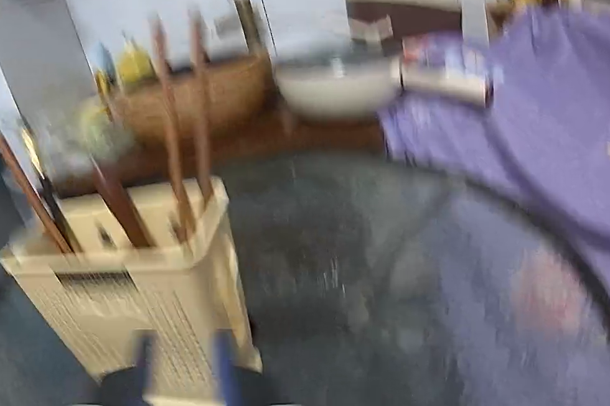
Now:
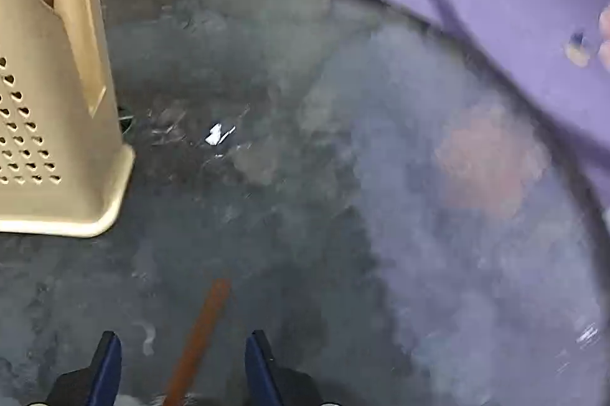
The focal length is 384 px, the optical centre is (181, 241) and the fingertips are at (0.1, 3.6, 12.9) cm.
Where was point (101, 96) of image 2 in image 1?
[242, 330]
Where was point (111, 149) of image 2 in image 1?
[247, 352]
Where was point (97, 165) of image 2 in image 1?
[240, 369]
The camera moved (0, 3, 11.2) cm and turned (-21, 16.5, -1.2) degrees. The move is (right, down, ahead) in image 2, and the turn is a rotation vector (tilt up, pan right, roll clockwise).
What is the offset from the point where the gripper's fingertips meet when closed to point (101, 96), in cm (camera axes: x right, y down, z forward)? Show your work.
In image 1: (242, 330)
Lens distortion: too large to triangulate
Estimated depth: about 15.1 cm
Right of the camera: about -3.4 cm
Down from the camera: about -6.1 cm
From the fingertips = (right, down, depth) - fingertips = (-3.4, -6.1, 15.1) - (0.1, 3.6, 12.9) = (-3.5, -9.7, 2.2) cm
Between the fingers? no
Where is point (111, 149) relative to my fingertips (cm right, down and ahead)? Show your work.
In image 1: (247, 352)
Lens distortion: too large to triangulate
Estimated depth: about 17.7 cm
Right of the camera: about -3.3 cm
Down from the camera: about -4.4 cm
From the fingertips = (right, down, depth) - fingertips = (-3.3, -4.4, 17.7) - (0.1, 3.6, 12.9) = (-3.4, -8.0, 4.8) cm
Between the fingers? no
